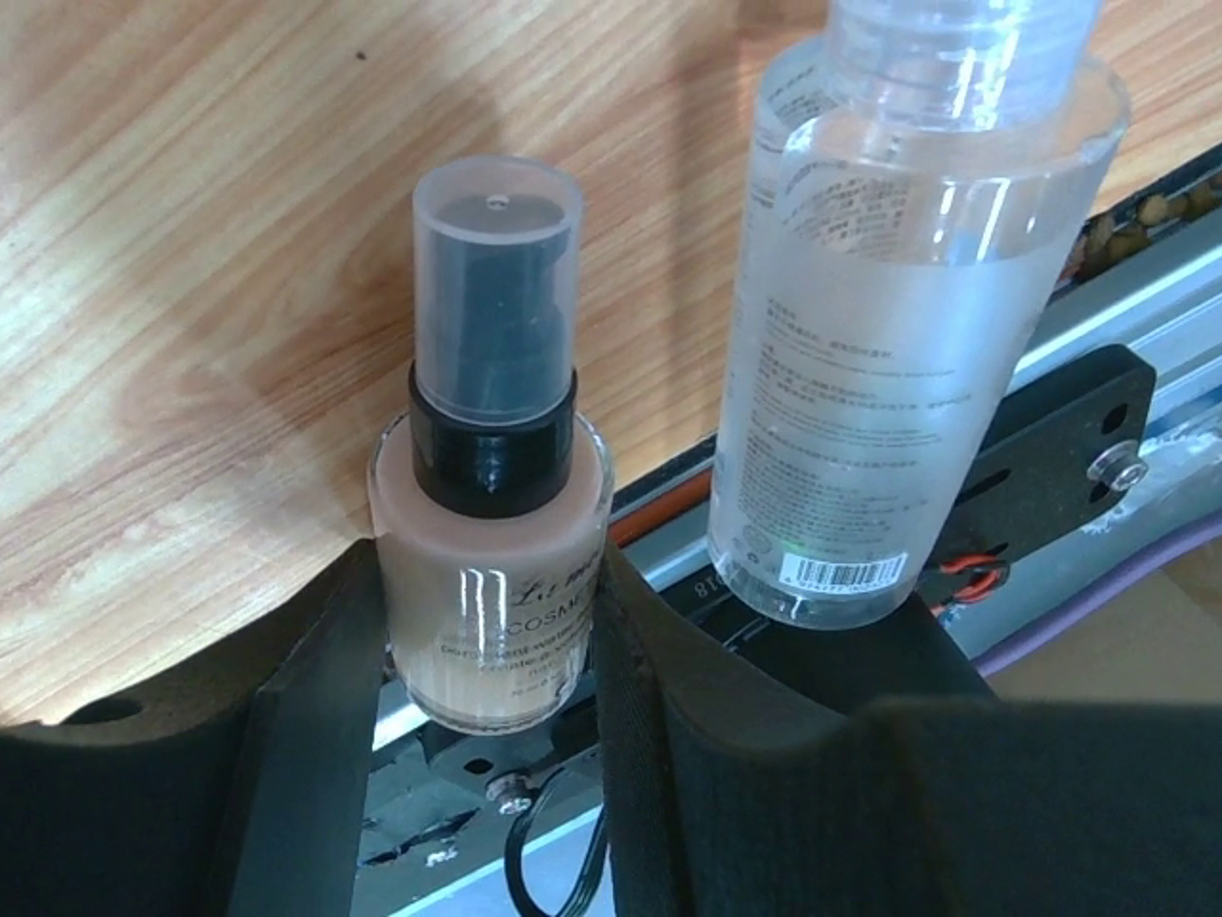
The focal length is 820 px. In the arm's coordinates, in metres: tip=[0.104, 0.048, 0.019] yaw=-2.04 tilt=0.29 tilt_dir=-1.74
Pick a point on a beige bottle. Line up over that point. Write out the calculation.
Beige bottle: pixel (487, 472)
Going straight down, the gripper lands at: (470, 516)
Error right in the image ≈ -0.002 m
Error up in the image ≈ 0.042 m
Image right, in the arm's axes = (cos(yaw), sin(yaw)) = (cos(-2.04), sin(-2.04)) = (-0.452, -0.892)
Image up, in the arm's axes = (-sin(yaw), cos(yaw)) = (0.892, -0.452)
Move = error right × image right + error up × image up = -0.002 × (-0.452, -0.892) + 0.042 × (0.892, -0.452) = (0.038, -0.017) m
Goal = tip + move = (0.104, 0.048) + (0.038, -0.017) = (0.142, 0.031) m
Length of the move = √(0.038² + (-0.017)²) = 0.042 m
Lined up before the move (within 0.02 m)? 0.042 ≥ 0.02, so no
